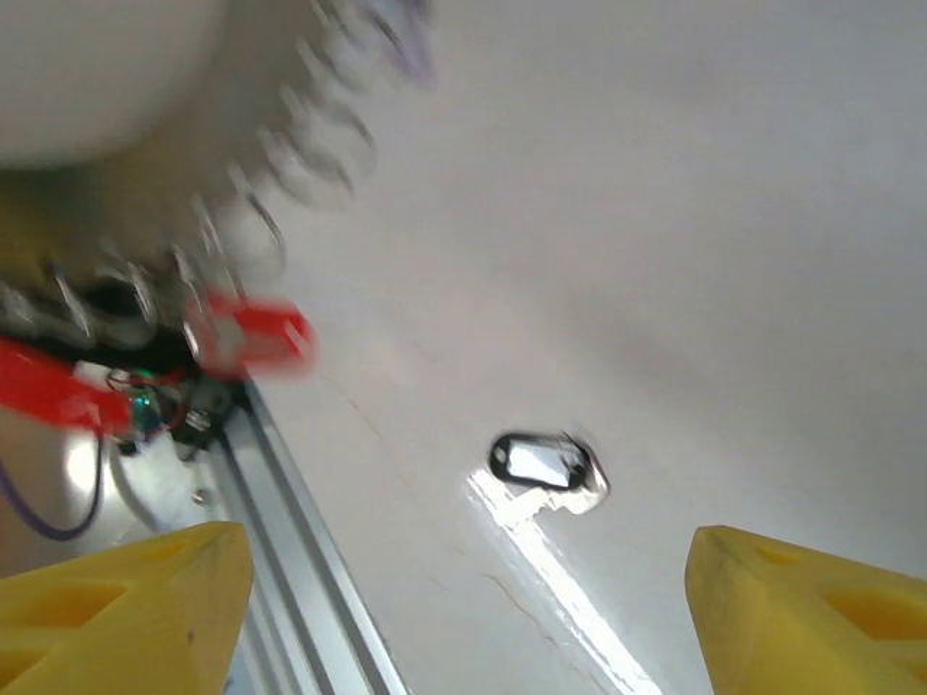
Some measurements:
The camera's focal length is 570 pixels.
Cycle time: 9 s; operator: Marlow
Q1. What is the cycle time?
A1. 9 seconds

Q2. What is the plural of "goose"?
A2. The plural of "goose" is "geese".

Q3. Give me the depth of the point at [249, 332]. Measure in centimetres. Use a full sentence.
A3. By my estimate, the point at [249, 332] is 15.3 cm from the camera.

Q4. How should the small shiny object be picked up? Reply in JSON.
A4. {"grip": "gentle pinch", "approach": "from above", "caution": "avoid scratching the shiny face"}

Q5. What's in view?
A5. A pale surface with a small black-rimmed shiny object, a blurry item with wire coils, something red, a metal rail, some wires and two yellow gripper fingers.

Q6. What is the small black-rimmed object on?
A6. The pale flat surface

